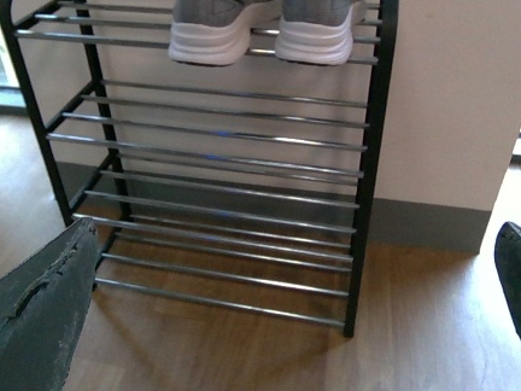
(1) How far does the camera sit from the grey sneaker at column 325, row 5 in centimeters? No need to be exact. Answer in a sentence.
Solution: The camera is separated from the grey sneaker at column 325, row 5 by 45 centimeters.
(2) Relative to the hand, does the grey sneaker at column 325, row 5 fall on the left or right? Answer in a sentence.
Solution: Horizontally, the grey sneaker at column 325, row 5 is offset from the gripper to the right.
